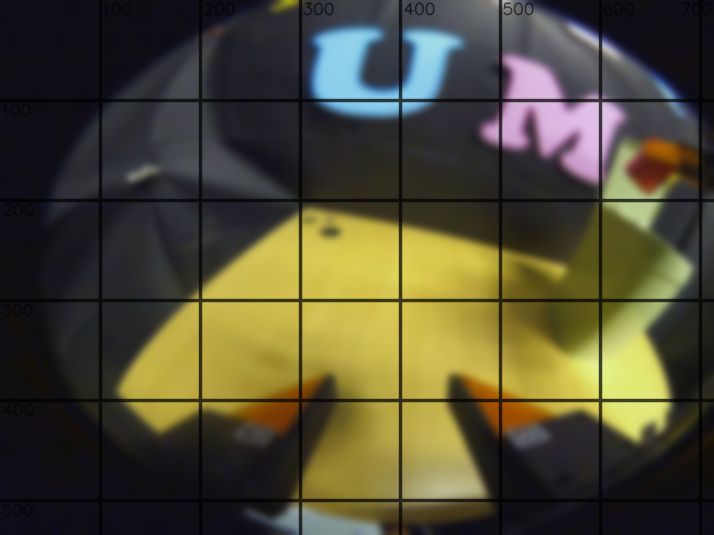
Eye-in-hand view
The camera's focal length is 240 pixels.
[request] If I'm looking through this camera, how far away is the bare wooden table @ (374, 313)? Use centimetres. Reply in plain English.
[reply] Close to 38.7 cm.
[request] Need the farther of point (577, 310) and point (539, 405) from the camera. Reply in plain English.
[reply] The farther one is point (577, 310).
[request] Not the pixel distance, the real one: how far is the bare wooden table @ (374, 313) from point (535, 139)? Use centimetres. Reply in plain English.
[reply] 55.6 cm
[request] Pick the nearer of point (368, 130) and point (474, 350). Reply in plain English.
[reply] That's point (474, 350).
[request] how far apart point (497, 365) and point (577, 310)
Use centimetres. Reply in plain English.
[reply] Looks like 19.5 cm.
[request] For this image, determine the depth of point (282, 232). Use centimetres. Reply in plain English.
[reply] Around 61.9 cm.
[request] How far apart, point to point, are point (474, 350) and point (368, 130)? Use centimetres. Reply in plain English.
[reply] They're about 55.9 cm apart.
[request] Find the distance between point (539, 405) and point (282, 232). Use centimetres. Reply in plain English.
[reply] My estimate is 70.2 cm.
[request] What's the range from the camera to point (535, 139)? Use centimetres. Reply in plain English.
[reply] 34.5 cm or so.
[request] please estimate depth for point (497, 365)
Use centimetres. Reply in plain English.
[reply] Around 29.2 cm.
